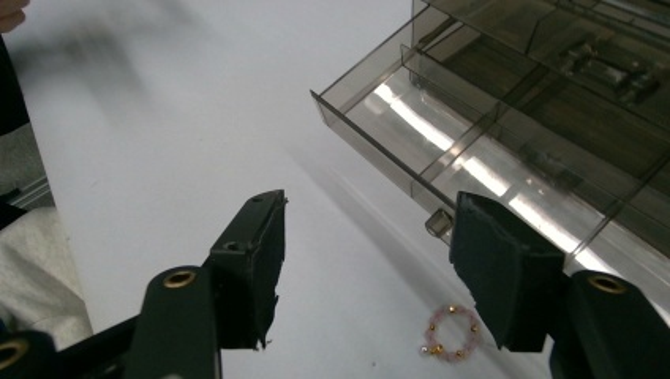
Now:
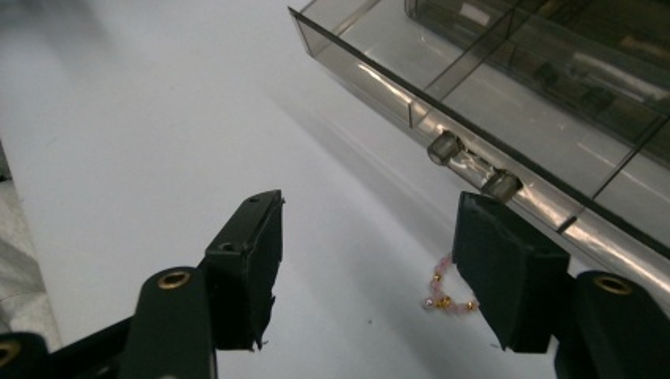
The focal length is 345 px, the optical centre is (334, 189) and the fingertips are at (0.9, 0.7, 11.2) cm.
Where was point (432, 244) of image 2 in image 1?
[428, 297]
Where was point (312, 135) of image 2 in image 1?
[326, 191]
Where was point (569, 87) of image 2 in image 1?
[547, 165]
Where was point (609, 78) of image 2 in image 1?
[577, 164]
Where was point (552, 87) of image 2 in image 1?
[533, 163]
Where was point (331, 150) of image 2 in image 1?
[342, 206]
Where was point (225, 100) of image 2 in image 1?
[249, 154]
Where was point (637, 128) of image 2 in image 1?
[604, 204]
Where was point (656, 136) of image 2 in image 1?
[622, 211]
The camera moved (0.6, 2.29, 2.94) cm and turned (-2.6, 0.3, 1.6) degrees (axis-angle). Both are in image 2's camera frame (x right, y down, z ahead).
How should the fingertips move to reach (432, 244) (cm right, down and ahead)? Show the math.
In image 1: (428, 297)
Lens distortion: small
Without the rotation = (428, 297) rotated by (2.6, -0.3, -1.6) degrees = (428, 277)
Disparity in y = 277 - 244 = 33 px
Pixels from centre = 277 - 189 = 88 px
Depth = (focal length * move down - pixels from centre * move ahead) / disparity = (345 * 2.29 - 88 * 2.94) / 33 = (790.05 - 258.72) / 33 = 531.33 / 33 = 16.1 cm
Right of the camera = (x - centre x) * depth / focal length = (432 - 334) * 16.1 / 345 = 4.6 cm
Down from the camera = (y - centre y) * depth / focal length = (244 - 189) * 16.1 / 345 = 2.6 cm
Offset = (right, down, depth) - fingertips = (4.6, 2.6, 16.1) - (0.9, 0.7, 11.2) = (3.7, 1.9, 4.9) cm
Is that point where the fingertips would close? no
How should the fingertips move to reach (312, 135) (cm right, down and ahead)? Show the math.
In image 1: (326, 191)
Lens distortion: small
Without the rotation = (326, 191) rotated by (2.6, -0.3, -1.6) degrees = (324, 176)
Disparity in y = 176 - 135 = 41 px
Pixels from centre = 176 - 189 = -13 px
Depth = (focal length * move down - pixels from centre * move ahead) / disparity = (345 * 2.29 - (-13) * 2.94) / 41 = (790.05 - (-38.22)) / 41 = 828.27 / 41 = 20.2 cm
Right of the camera = (x - centre x) * depth / focal length = (312 - 334) * 20.2 / 345 = -1.3 cm
Down from the camera = (y - centre y) * depth / focal length = (135 - 189) * 20.2 / 345 = -3.2 cm
Offset = (right, down, depth) - fingertips = (-1.3, -3.2, 20.2) - (0.9, 0.7, 11.2) = (-2.2, -3.9, 9.0) cm
Is that point where the fingertips would close? no
